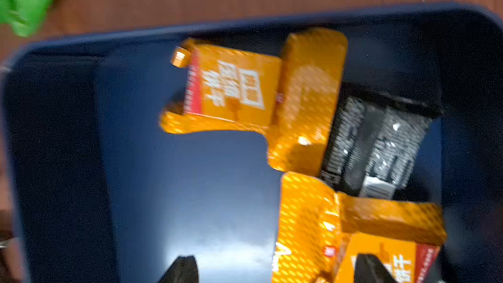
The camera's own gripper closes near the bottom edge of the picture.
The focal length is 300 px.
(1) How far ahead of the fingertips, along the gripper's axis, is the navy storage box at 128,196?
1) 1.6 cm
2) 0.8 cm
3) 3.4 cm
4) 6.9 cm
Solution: 4
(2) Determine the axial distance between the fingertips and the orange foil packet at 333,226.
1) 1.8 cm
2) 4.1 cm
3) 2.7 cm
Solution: 2
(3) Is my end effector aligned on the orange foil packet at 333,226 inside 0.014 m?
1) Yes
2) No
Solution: 2
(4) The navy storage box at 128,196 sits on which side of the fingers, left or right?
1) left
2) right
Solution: 1
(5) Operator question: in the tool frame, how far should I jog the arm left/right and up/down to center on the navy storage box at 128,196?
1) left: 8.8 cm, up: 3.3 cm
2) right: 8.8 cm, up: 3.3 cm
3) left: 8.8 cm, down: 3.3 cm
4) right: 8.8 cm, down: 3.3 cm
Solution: 3
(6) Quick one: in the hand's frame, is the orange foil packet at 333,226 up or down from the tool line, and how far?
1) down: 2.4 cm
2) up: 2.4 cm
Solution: 1
